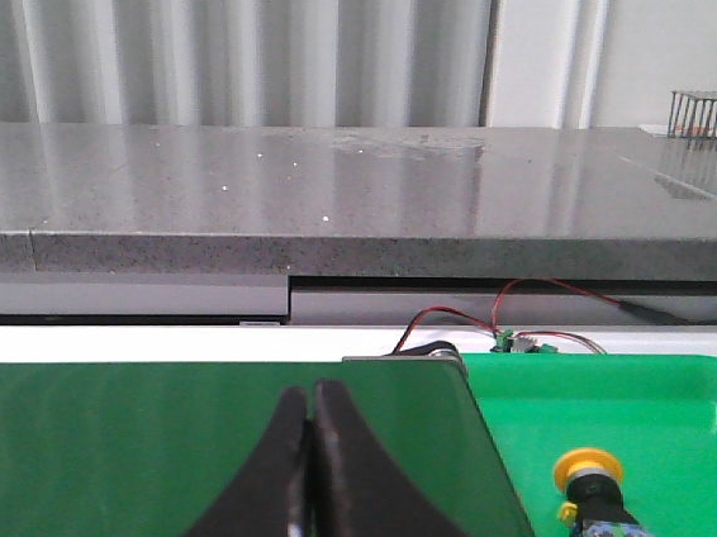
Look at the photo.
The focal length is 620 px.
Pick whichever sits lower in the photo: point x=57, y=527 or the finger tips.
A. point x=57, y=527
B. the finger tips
A
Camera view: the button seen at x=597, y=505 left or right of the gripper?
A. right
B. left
A
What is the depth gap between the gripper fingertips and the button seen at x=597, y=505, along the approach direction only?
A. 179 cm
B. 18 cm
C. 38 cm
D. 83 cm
B
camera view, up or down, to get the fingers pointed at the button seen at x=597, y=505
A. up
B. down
B
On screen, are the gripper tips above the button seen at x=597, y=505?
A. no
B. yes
B
